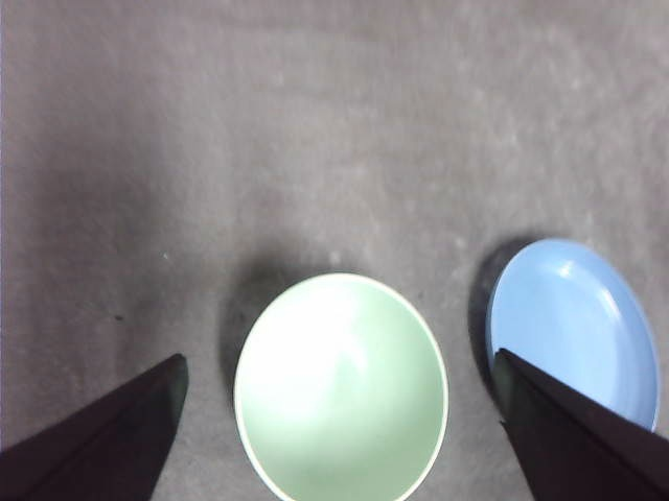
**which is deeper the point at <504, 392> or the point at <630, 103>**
The point at <630, 103>

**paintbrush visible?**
No

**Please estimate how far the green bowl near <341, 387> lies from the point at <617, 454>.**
~271 mm

